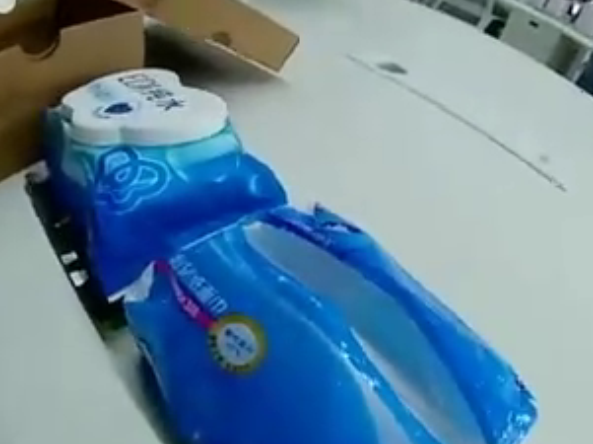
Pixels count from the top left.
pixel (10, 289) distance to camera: 0.182 metres
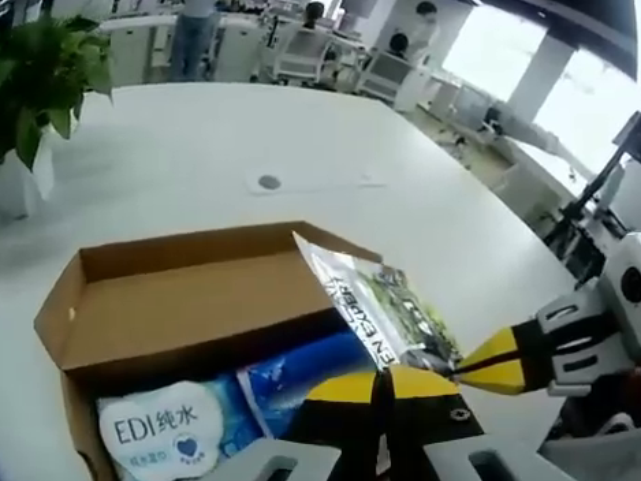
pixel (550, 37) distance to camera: 2.801 metres
